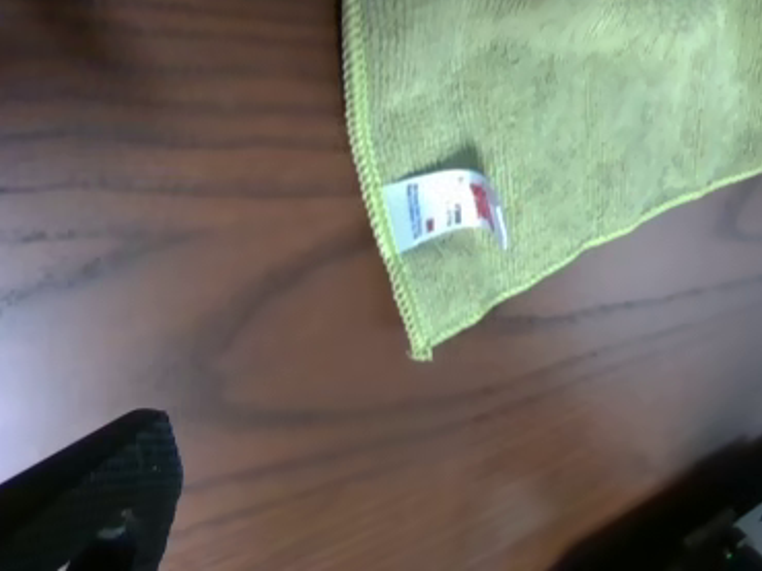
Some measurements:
Would the gripper still be short of the green cloth at column 631, row 17 after advancing 7 centimetres in the direction it points?
yes
Are you pointing at the green cloth at column 631, row 17 closely enough that the miss is under 4 centimetres?
no
